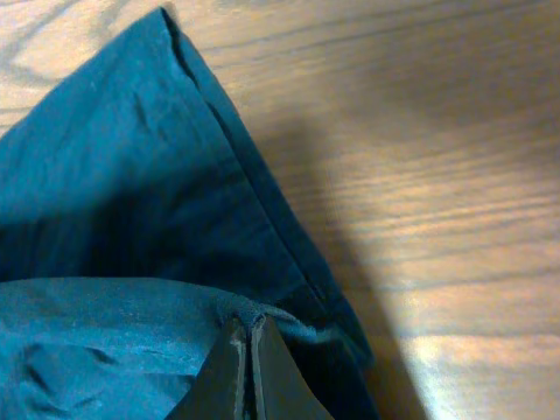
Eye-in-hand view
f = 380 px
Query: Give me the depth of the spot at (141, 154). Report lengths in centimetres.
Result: I'd estimate 24.9 centimetres.
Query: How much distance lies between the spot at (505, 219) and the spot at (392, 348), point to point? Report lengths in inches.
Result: 3.7 inches
